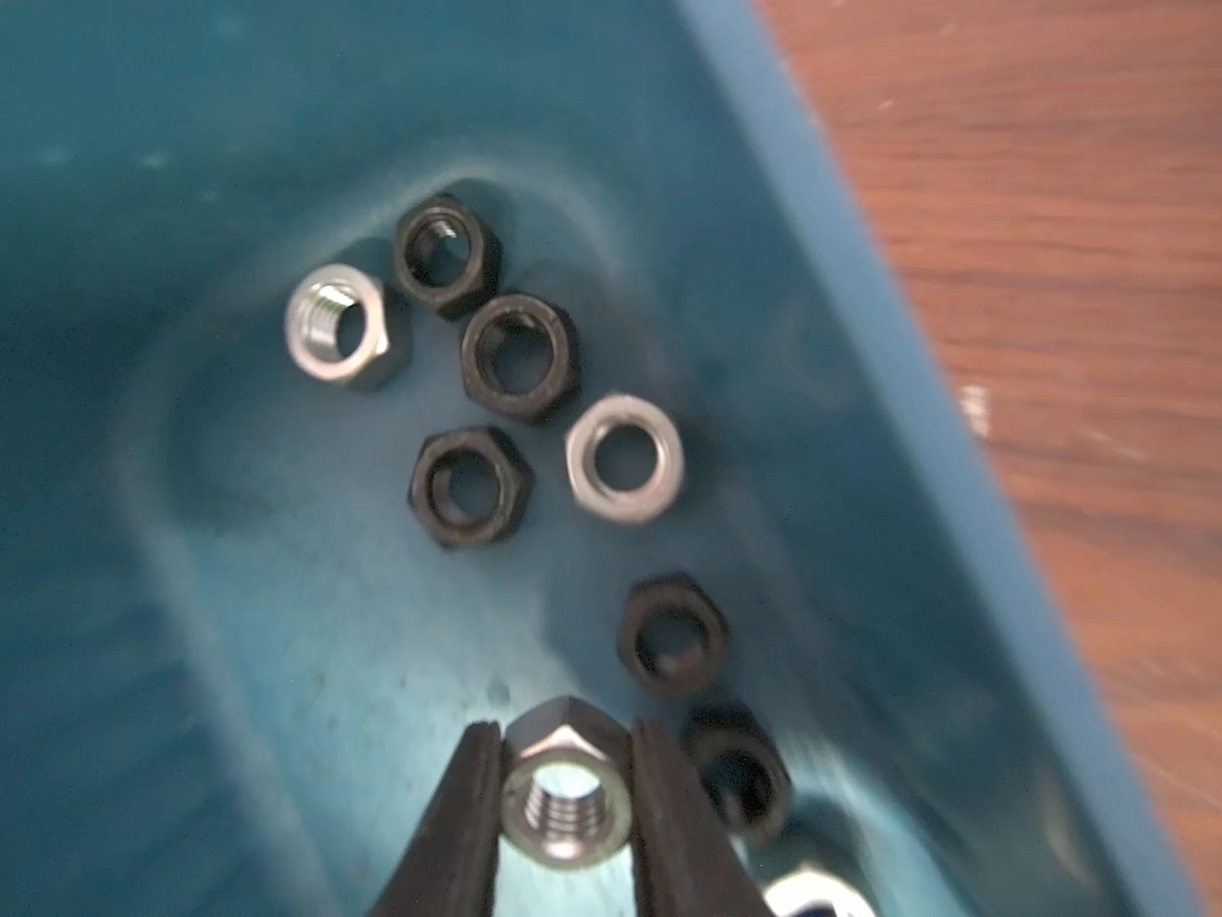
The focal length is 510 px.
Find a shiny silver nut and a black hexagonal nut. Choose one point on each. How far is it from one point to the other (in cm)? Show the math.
Shiny silver nut: pixel (334, 291), depth ≈ 11.9 cm
Black hexagonal nut: pixel (513, 313), depth ≈ 10.8 cm
Gap across the image ≈ 4.3 cm
Depth gap = 11.9 - 10.8 = 1.1 cm
Distance = √(gap across the image² + depth gap²) = √(4.3² + 1.1²) = 4.4 cm
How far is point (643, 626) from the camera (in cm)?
10.7
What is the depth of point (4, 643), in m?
0.105
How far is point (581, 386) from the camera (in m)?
0.116
